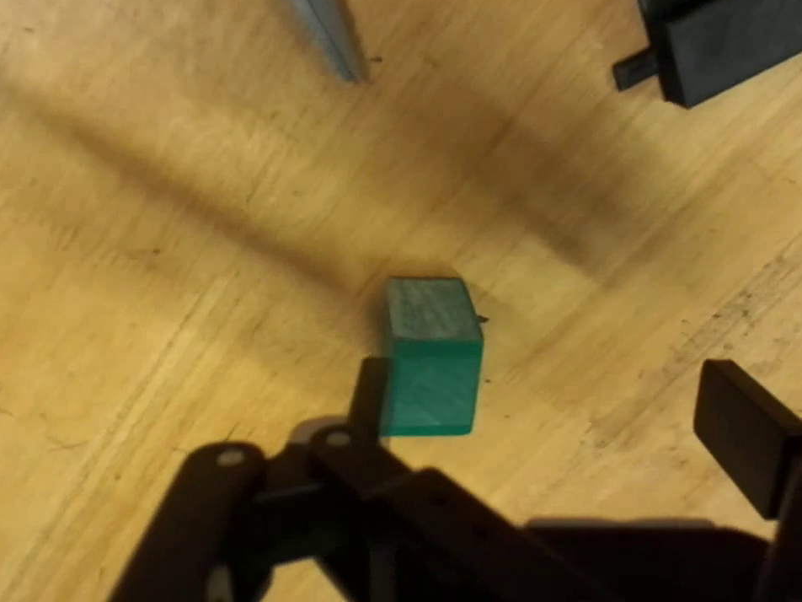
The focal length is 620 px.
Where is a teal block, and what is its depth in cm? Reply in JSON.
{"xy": [434, 382], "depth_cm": 17.7}
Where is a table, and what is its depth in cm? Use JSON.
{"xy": [144, 400], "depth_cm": 21.5}
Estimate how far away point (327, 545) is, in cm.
11.6
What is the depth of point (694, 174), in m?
0.201
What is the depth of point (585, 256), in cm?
21.1
